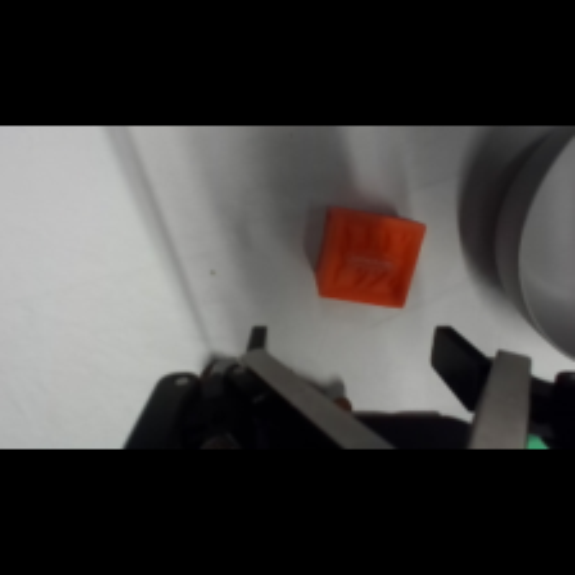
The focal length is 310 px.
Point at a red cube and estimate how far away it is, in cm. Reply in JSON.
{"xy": [370, 257], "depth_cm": 19.2}
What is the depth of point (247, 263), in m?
0.244
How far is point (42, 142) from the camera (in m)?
0.224
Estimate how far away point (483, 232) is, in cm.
23.3
